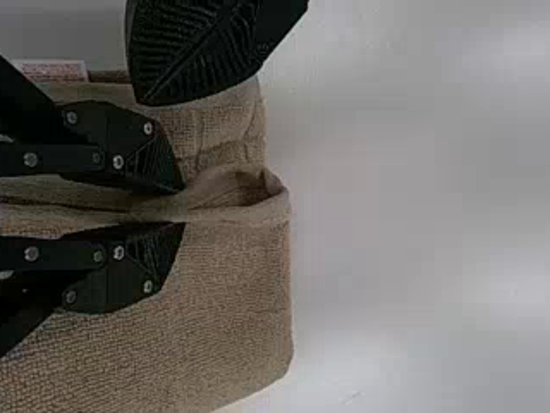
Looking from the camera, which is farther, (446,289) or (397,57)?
(446,289)

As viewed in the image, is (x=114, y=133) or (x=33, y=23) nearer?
(x=114, y=133)

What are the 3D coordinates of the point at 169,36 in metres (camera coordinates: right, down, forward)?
(-0.041, -0.066, 0.148)

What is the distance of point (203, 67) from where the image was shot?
160 mm

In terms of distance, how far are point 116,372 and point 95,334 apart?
24mm

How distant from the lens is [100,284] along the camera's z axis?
0.140 meters

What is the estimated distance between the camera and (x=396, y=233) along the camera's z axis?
32.7 centimetres

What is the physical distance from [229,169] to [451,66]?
0.259 meters

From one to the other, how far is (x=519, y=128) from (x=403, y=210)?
0.663 feet

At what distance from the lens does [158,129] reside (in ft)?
0.559

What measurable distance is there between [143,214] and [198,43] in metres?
0.087

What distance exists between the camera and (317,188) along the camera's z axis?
0.287 metres

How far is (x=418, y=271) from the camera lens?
0.344 m

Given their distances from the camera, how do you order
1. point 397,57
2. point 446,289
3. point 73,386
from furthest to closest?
1. point 446,289
2. point 397,57
3. point 73,386

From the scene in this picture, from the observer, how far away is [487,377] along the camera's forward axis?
40.8 cm

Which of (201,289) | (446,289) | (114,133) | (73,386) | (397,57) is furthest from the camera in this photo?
(446,289)

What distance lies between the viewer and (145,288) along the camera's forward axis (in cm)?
16.3

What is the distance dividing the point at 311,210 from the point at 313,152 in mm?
45

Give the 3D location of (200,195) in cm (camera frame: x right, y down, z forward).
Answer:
(-4.1, -0.6, 21.0)

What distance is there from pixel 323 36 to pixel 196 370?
246 millimetres

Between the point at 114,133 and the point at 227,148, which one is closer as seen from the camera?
the point at 114,133

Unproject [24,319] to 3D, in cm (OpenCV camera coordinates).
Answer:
(-7.6, 3.4, 12.0)

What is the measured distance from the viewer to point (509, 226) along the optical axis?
406 millimetres
